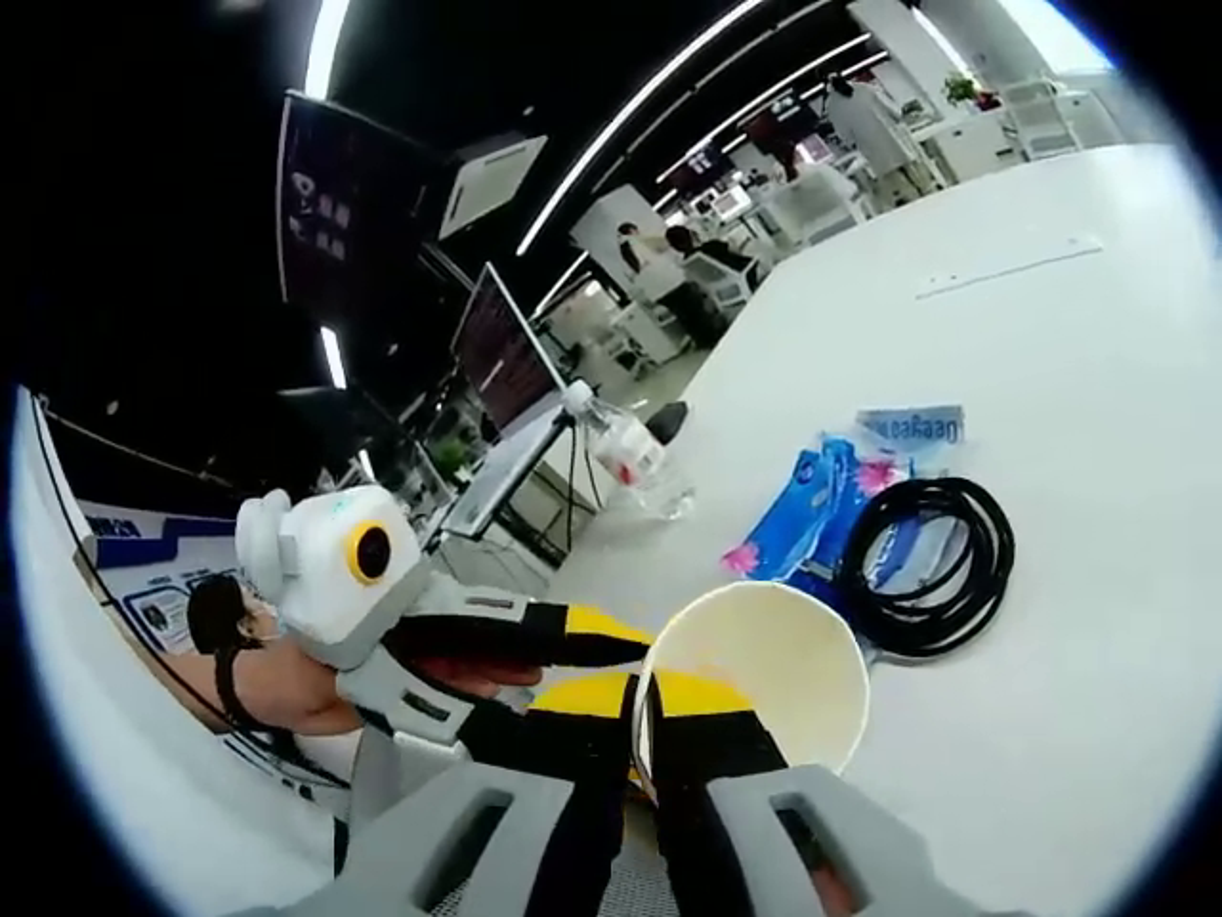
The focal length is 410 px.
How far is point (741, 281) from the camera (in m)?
2.527
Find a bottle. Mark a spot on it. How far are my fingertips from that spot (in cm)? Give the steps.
Where the fingertips would meet: pixel (665, 643), depth ≈ 12.8 cm
Bottle: pixel (625, 447), depth ≈ 39.3 cm
Forward = object depth - fingertip depth = 39.3 - 12.8 = 26.5 cm
Right of the fingertips ≈ -1.7 cm
Down from the fingertips ≈ -8.6 cm
Total distance = √(forward² + right² + down²) = √(26.5² + (-1.7)² + (-8.6)²) = 27.9 cm
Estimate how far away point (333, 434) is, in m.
1.259
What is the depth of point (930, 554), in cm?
18.3
